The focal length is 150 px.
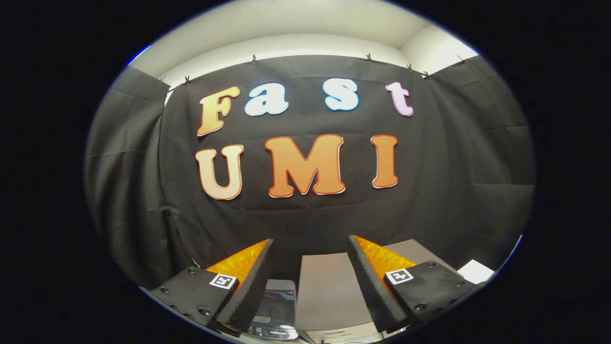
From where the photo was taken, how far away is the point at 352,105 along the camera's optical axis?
687 mm

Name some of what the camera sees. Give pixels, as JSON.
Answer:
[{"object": "small white block", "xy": [475, 271]}]

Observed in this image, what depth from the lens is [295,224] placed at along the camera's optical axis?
721mm

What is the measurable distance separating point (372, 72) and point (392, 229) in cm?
108.3

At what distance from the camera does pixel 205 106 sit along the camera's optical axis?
0.662m

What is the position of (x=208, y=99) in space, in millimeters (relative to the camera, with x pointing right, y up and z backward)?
(-608, 516, -661)

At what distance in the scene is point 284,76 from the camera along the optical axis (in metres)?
0.671

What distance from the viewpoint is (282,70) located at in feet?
2.189

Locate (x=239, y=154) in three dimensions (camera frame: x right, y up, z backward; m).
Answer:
(-0.344, 0.115, -0.691)

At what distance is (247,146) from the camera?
69.2 centimetres

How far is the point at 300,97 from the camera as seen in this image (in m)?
0.682

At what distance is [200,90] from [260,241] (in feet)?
3.729

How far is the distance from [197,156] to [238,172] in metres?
0.298

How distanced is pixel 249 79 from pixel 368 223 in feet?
3.731

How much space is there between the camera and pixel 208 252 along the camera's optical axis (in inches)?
28.53
